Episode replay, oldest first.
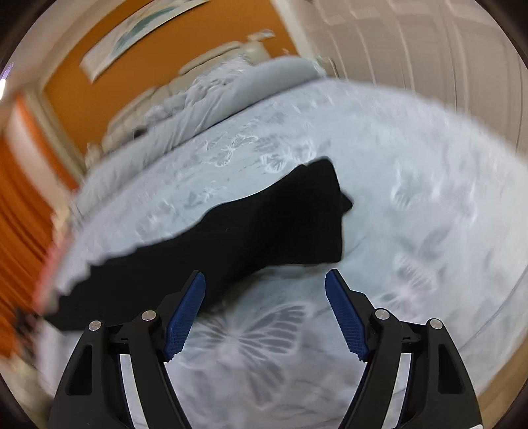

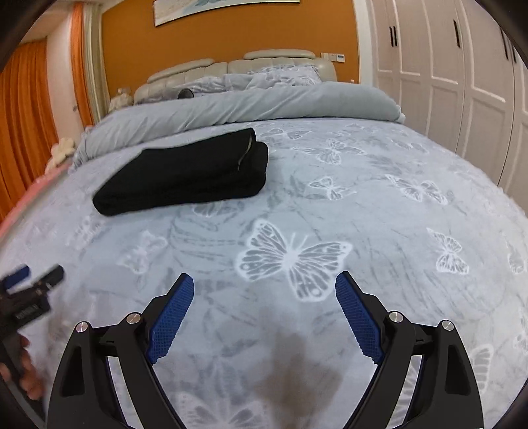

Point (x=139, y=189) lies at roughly 27cm from the camera.
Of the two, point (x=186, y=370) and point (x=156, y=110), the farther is point (x=156, y=110).
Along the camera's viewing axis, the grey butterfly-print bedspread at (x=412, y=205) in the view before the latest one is 19cm out.
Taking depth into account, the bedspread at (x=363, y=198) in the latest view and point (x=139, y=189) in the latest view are 33cm apart.
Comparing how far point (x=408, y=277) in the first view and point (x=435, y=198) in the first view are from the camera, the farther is point (x=435, y=198) in the first view.
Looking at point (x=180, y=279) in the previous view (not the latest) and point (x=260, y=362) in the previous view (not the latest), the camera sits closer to point (x=260, y=362) in the previous view (not the latest).
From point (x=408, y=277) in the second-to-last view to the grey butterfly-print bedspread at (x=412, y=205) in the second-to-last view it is 9cm.
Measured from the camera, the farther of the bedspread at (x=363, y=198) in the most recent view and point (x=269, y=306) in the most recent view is the bedspread at (x=363, y=198) in the most recent view.
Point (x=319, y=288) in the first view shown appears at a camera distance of 19cm.
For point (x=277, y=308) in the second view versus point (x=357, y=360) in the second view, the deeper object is point (x=277, y=308) in the second view.
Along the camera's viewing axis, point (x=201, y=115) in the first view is 80cm out.
